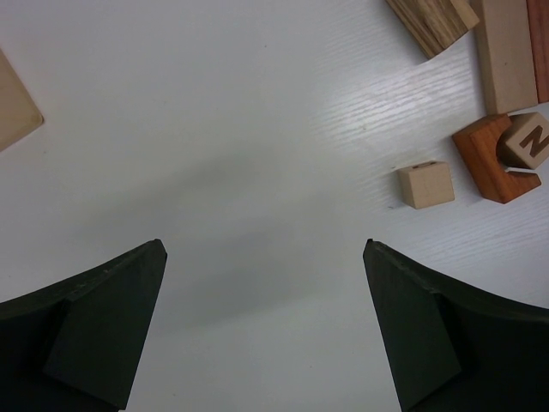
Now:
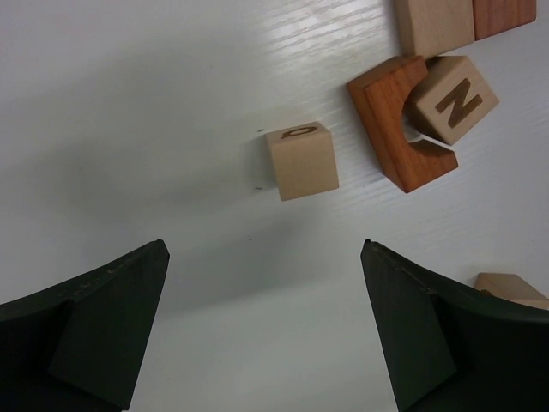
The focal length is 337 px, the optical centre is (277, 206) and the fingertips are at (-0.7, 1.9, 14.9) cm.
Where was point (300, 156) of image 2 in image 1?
[428, 178]
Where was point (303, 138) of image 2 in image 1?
[429, 167]
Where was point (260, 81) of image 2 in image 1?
[393, 136]
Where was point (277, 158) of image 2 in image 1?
[413, 179]
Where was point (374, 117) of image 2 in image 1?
[477, 152]
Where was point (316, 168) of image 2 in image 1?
[439, 186]
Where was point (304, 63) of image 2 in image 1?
[423, 124]
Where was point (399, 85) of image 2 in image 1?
[492, 131]
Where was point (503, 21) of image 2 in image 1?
out of view
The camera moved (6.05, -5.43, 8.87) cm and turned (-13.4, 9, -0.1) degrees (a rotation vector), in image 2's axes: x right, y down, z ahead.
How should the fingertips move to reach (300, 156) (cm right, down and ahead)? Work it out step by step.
Match in image 1: (428, 178)
Lens distortion: small
With the camera's turn undone = (428, 178) rotated by (13.4, -9, 0.1) degrees = (373, 100)
Disparity in x = 373 - 300 = 73 px
Pixels from centre = 373 - 277 = 96 px
Depth = (focal length * move right - pixels from centre * move ahead) / disparity = (337 * 6.05 - 96 * 8.87) / 73 = (2038.85 - 851.52) / 73 = 1187.33 / 73 = 16.3 cm
Right of the camera = (x - centre x) * depth / focal length = (300 - 277) * 16.3 / 337 = 1.1 cm
Down from the camera = (y - centre y) * depth / focal length = (156 - 206) * 16.3 / 337 = -2.4 cm
Offset = (right, down, depth) - fingertips = (1.1, -2.4, 16.3) - (-0.7, 1.9, 14.9) = (1.8, -4.3, 1.4) cm
Would the fingertips close on that exact spot? no
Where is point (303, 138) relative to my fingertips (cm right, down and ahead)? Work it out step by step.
Match in image 1: (429, 167)
Lens distortion: small
With the camera's turn undone = (429, 167) rotated by (13.4, -9, 0.1) degrees = (375, 88)
Disparity in x = 375 - 303 = 72 px
Pixels from centre = 375 - 277 = 98 px
Depth = (focal length * move right - pixels from centre * move ahead) / disparity = (337 * 6.05 - 98 * 8.87) / 72 = (2038.85 - 869.26) / 72 = 1169.59 / 72 = 16.2 cm
Right of the camera = (x - centre x) * depth / focal length = (303 - 277) * 16.2 / 337 = 1.2 cm
Down from the camera = (y - centre y) * depth / focal length = (138 - 206) * 16.2 / 337 = -3.3 cm
Offset = (right, down, depth) - fingertips = (1.2, -3.3, 16.2) - (-0.7, 1.9, 14.9) = (1.9, -5.2, 1.3) cm
Would the fingertips close on that exact spot? no
